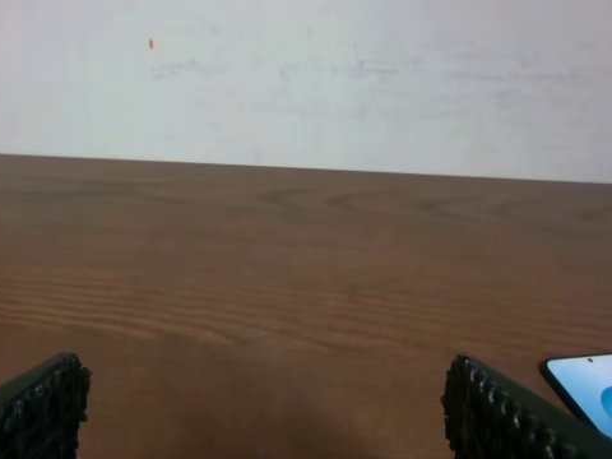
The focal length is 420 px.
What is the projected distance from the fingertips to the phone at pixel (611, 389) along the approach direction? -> 5.3 inches.
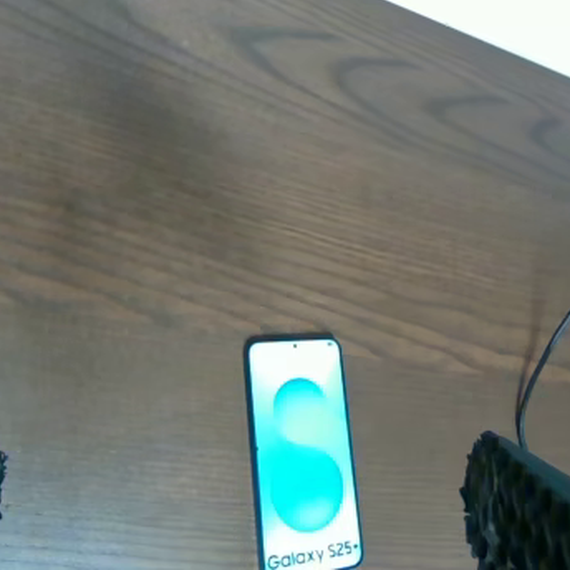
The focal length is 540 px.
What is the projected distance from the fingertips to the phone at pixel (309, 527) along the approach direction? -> 7.0 inches.
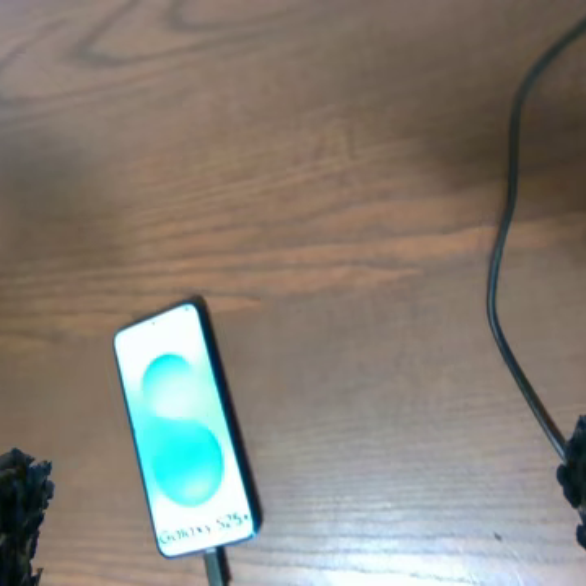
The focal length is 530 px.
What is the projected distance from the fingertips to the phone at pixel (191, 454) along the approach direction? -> 7.8 inches.
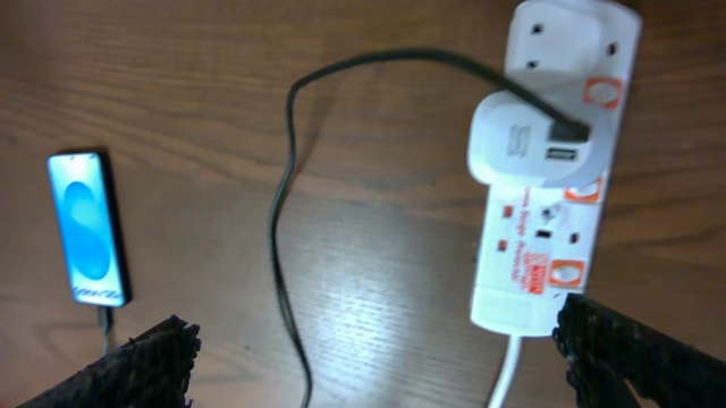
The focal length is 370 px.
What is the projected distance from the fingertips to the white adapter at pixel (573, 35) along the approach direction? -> 5.8 inches.
